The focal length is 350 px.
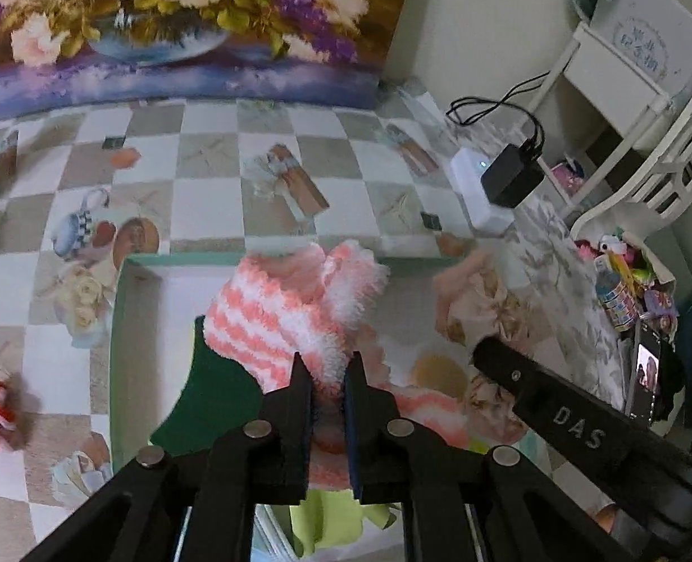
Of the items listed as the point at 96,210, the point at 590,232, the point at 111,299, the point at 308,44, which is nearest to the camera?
the point at 111,299

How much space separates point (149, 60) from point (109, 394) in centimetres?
35.0

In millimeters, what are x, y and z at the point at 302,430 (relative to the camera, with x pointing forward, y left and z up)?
(81, 11, -38)

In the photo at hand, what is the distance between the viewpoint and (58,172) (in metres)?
0.23

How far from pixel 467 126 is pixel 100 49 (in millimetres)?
541

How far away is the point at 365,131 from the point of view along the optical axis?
1.278 feet

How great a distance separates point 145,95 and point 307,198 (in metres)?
0.24

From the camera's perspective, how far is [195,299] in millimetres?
227

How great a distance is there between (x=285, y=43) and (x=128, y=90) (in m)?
0.19

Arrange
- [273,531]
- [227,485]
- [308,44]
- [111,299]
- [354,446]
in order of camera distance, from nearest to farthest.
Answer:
[227,485], [354,446], [273,531], [111,299], [308,44]

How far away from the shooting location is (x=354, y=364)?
10.9 centimetres

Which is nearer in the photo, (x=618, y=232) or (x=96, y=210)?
(x=96, y=210)

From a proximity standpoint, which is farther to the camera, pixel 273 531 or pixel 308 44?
pixel 308 44

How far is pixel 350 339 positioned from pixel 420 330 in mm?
174

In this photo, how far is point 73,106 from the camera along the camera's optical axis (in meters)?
0.28

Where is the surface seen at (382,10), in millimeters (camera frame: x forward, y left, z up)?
(317, -50, 322)

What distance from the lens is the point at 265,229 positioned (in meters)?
0.28

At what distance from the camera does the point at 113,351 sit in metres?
0.17

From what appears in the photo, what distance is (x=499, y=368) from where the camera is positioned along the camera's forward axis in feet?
0.50

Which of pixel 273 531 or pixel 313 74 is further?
pixel 313 74

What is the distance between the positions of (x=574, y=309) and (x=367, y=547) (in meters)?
0.37

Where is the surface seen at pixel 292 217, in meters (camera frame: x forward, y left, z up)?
(0.291, 0.046, 0.055)

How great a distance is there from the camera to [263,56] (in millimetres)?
328
